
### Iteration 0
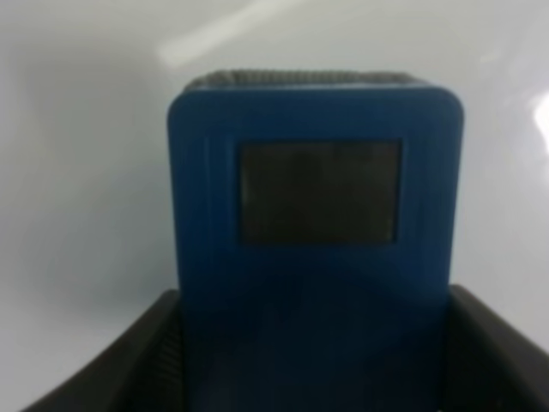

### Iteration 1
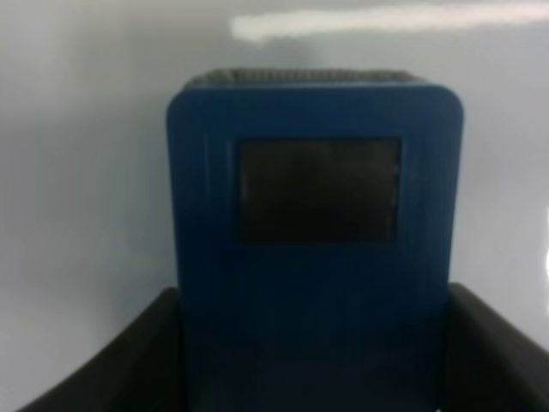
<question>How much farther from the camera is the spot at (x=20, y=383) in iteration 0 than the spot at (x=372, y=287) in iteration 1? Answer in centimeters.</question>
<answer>8.9</answer>
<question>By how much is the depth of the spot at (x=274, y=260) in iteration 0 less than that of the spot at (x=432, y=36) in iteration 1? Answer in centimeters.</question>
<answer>2.9</answer>

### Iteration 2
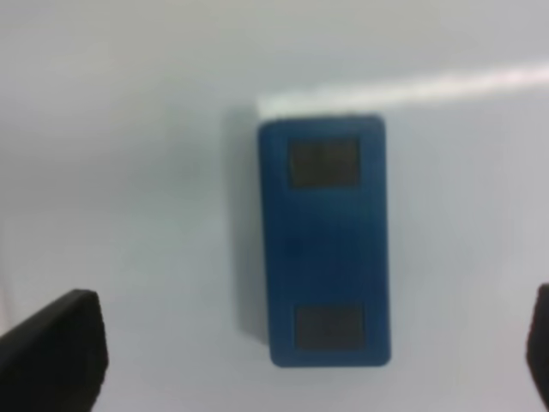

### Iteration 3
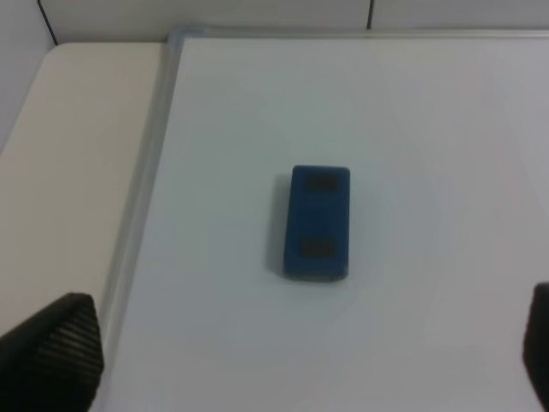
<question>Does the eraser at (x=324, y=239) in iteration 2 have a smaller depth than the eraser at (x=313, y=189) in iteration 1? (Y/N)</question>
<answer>N</answer>
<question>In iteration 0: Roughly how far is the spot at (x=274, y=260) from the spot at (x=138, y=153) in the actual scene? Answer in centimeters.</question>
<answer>8.6</answer>
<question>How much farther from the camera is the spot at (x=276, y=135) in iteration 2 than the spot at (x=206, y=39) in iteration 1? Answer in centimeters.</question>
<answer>7.8</answer>
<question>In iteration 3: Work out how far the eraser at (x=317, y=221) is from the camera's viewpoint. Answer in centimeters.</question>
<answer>46.1</answer>
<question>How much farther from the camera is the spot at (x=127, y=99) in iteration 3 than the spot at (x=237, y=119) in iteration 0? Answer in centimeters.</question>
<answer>49.0</answer>
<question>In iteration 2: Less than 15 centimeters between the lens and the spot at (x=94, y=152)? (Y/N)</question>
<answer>N</answer>
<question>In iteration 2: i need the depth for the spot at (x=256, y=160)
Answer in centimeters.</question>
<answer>21.8</answer>
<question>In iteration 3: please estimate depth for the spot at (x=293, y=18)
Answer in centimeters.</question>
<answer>62.5</answer>
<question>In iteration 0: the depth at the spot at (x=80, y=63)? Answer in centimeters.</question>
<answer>15.7</answer>
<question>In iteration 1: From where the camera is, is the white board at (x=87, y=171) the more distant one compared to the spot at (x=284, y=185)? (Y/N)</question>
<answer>Y</answer>
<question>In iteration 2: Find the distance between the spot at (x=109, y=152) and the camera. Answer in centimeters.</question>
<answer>22.0</answer>
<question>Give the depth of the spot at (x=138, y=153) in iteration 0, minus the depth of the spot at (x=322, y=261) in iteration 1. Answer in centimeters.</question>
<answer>7.2</answer>
